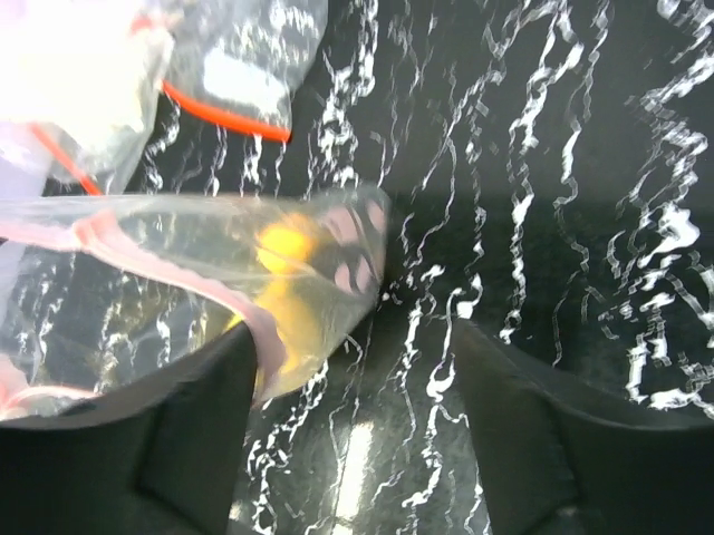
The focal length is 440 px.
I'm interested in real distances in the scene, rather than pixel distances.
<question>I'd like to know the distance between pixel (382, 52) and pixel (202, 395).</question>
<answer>approx. 500 mm</answer>
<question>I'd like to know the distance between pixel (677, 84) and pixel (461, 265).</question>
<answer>approx. 249 mm</answer>
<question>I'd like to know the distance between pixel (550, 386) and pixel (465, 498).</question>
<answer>approx. 344 mm</answer>
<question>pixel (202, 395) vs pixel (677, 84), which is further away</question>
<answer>pixel (677, 84)</answer>
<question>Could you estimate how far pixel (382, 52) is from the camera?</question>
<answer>approx. 506 mm</answer>
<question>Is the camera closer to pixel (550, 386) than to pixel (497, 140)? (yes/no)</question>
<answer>yes</answer>
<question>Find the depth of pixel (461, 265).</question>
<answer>approx. 422 mm</answer>
